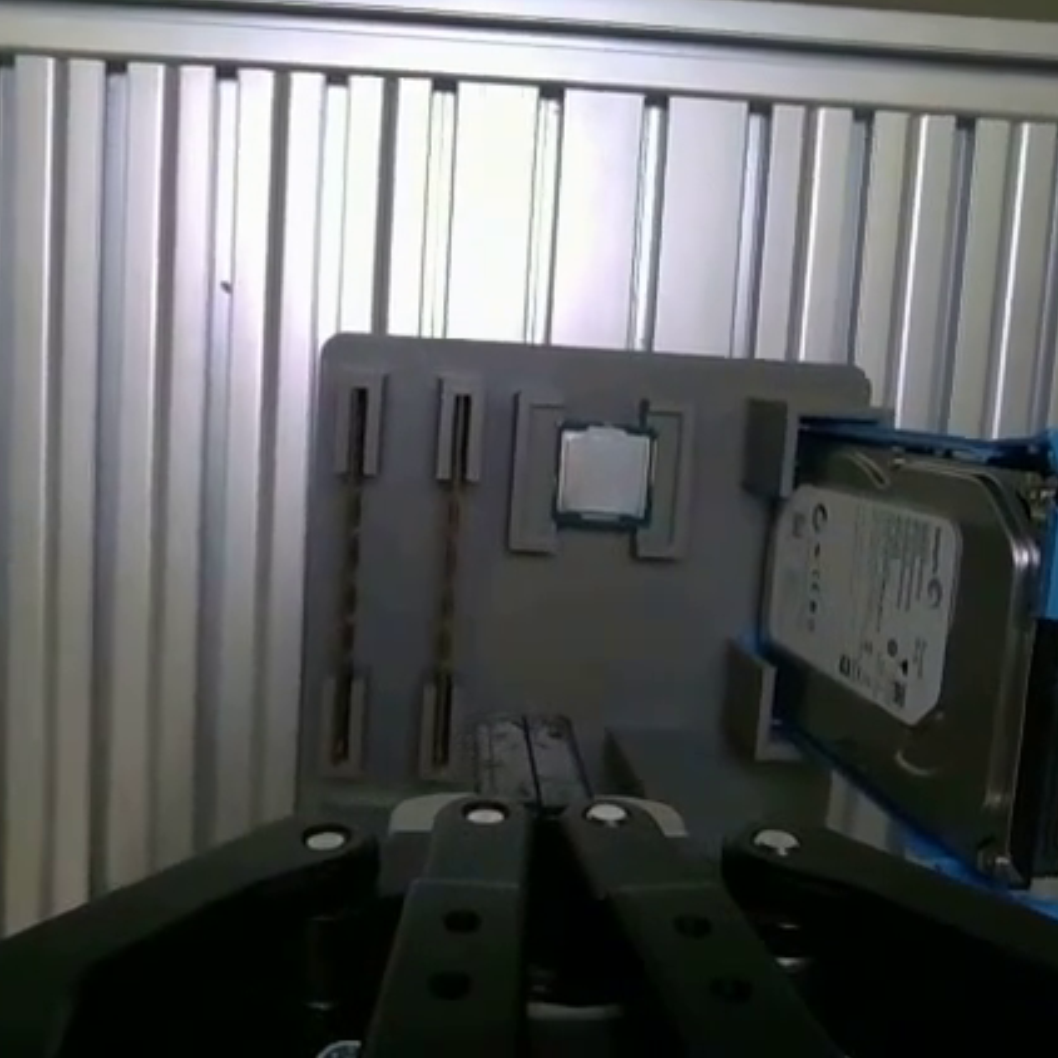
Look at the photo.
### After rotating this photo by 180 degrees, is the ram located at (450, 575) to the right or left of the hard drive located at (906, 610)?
Right.

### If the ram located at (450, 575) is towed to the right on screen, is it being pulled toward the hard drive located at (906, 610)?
Yes.

